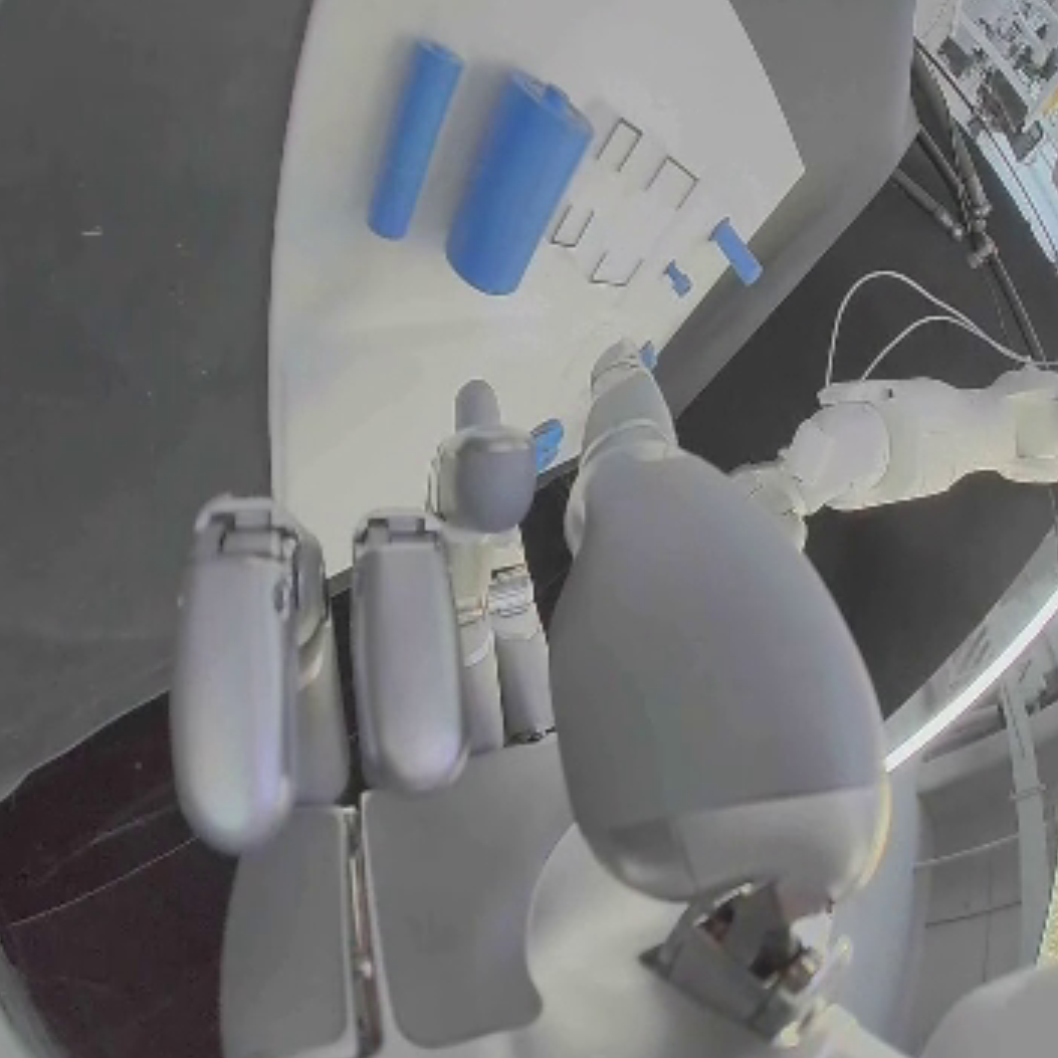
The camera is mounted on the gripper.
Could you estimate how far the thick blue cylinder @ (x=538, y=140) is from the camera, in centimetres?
10.8
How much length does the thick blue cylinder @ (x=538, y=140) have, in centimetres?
6.3
